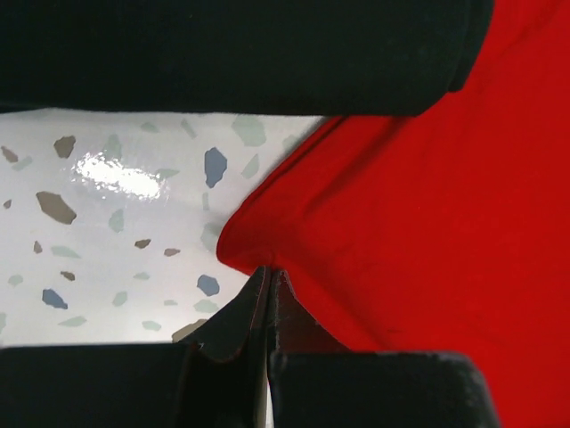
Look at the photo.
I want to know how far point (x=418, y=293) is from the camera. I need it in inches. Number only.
9.7
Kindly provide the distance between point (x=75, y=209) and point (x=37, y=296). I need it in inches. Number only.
2.3
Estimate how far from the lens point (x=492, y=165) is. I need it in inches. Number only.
8.9
